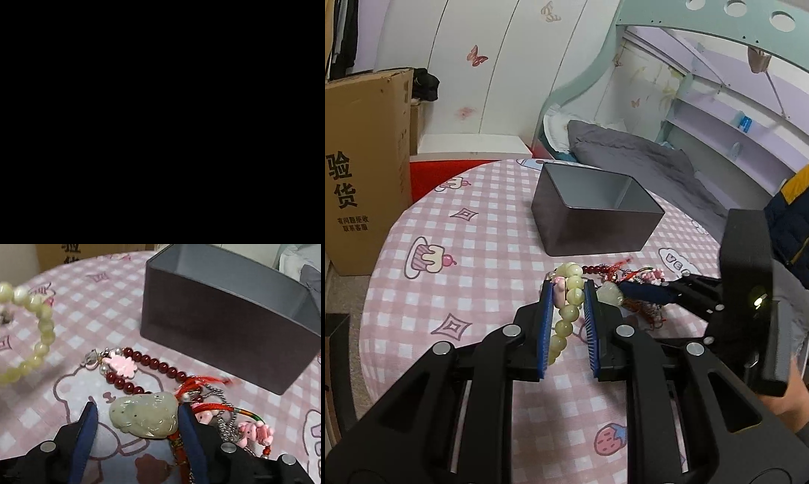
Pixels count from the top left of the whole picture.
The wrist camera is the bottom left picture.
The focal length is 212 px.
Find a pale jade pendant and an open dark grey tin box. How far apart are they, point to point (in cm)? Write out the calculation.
Pale jade pendant: at (146, 414), depth ~ 12.3 cm
Open dark grey tin box: at (233, 314), depth ~ 12.5 cm
Offset across the image ~ 8.4 cm
Depth offset = 12.5 - 12.3 = 0.2 cm
Straight-line distance = sqrt(offset across the image**2 + depth offset**2) = sqrt(8.4**2 + 0.2**2) = 8.4 cm
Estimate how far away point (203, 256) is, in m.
0.190
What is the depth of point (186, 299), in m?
0.136
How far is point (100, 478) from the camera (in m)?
0.105
